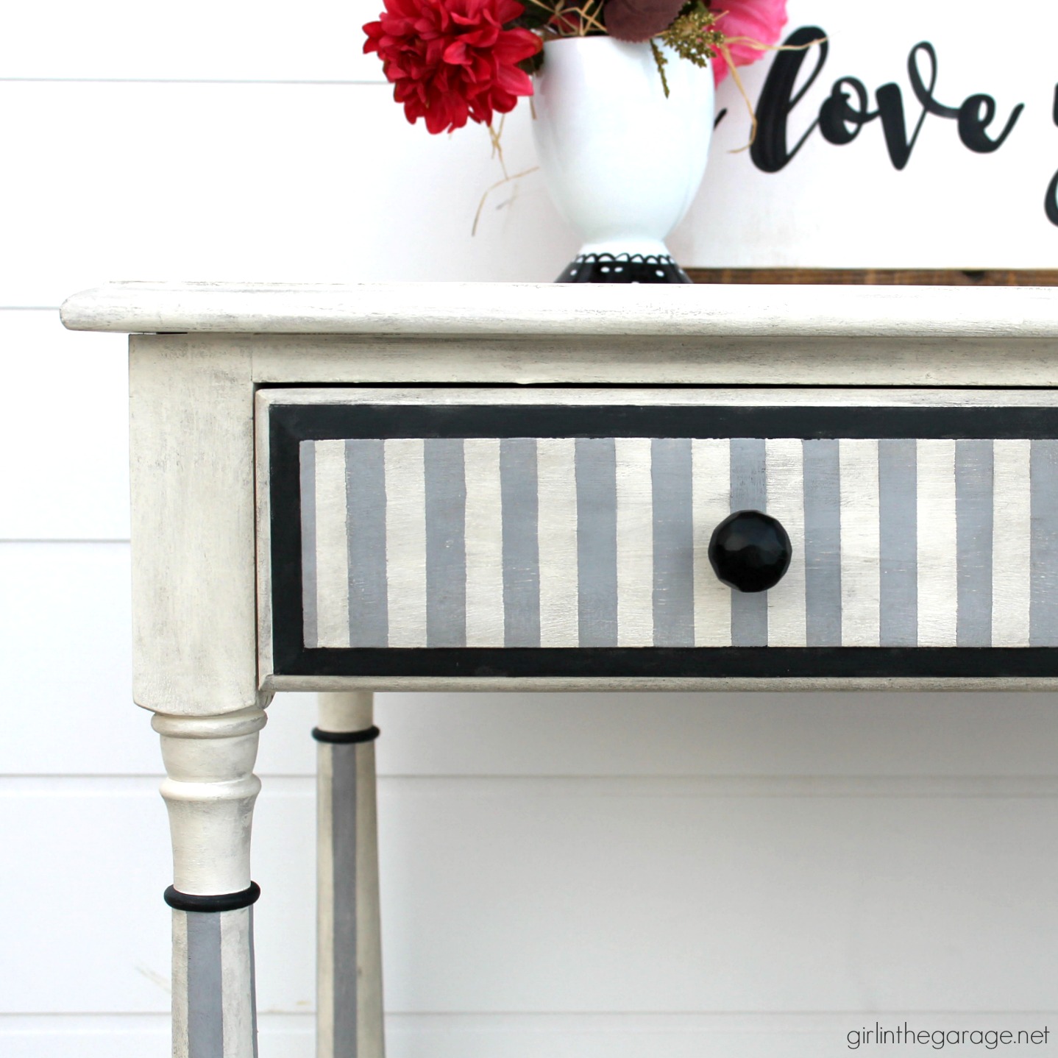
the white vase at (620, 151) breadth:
90 mm
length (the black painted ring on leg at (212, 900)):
39 mm
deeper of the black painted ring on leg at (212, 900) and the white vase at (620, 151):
The white vase
